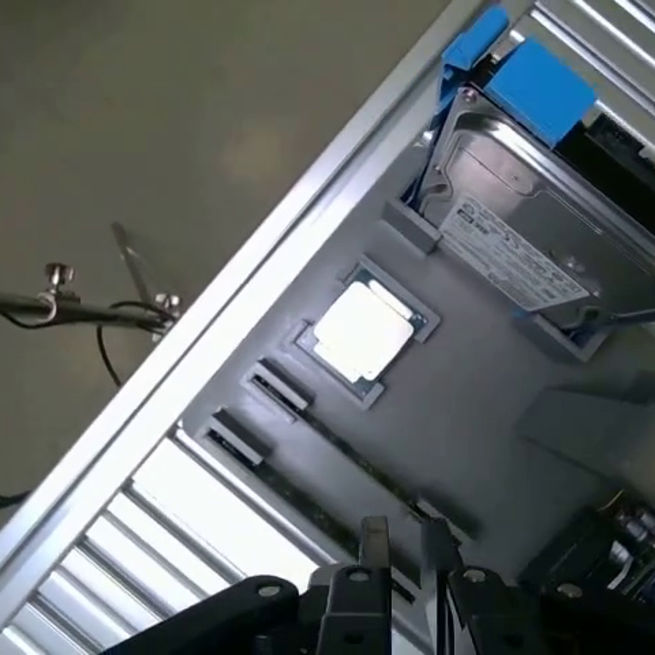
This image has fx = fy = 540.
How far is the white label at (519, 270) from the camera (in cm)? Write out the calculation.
Actual span: about 6.1 cm
Edges: (451, 213), (560, 304)
Apparent span = sqrt((560 - 451)^2 + (304 - 213)^2) = 142 px
Distance from the camera = focal length * actual span / apparent span = 540 * 6.1 / 142 = 23.2 cm
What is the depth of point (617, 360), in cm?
29.6
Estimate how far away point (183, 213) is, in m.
1.18
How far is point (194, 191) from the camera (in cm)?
118.2
